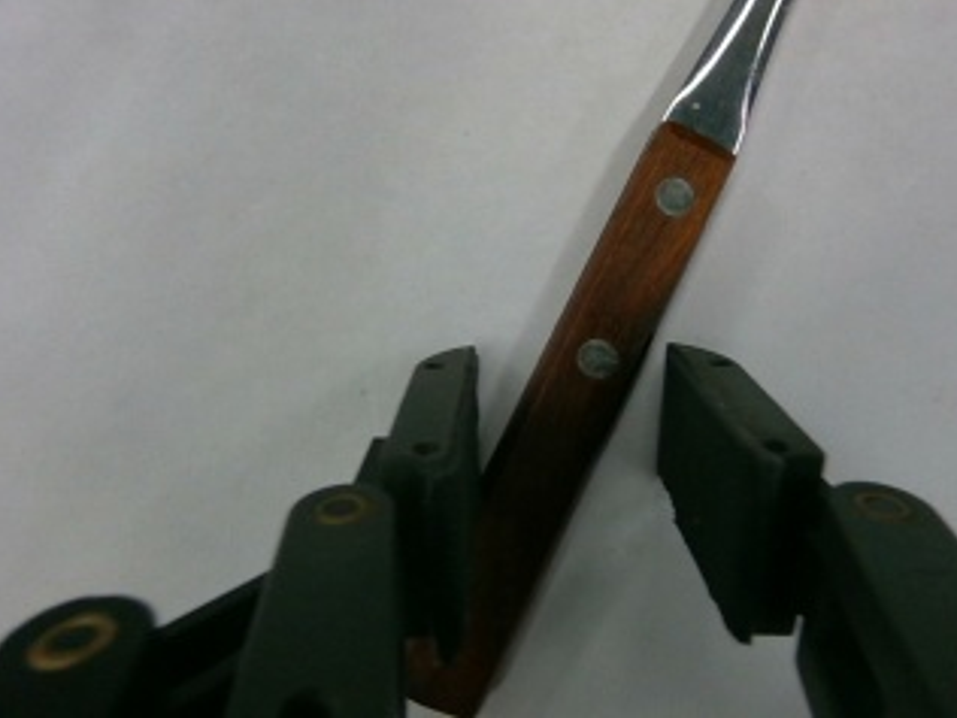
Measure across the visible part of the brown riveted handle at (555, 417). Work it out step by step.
True size ≈ 1.3 cm
Edge pixels: (522, 401), (604, 440)
Apparent size = √((604 − 522)² + (440 − 401)²) = 91 px
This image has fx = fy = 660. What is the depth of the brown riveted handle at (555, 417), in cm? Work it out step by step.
Distance = focal length × true size ÷ apparent size = 660 × 1.3 ÷ 91 = 9.4 cm
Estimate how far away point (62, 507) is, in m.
0.108
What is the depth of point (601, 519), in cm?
10.8
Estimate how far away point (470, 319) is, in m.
0.107
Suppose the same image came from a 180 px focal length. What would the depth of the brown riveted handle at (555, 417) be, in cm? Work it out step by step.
Distance = focal length × true size ÷ apparent size = 180 × 1.3 ÷ 91 = 2.6 cm
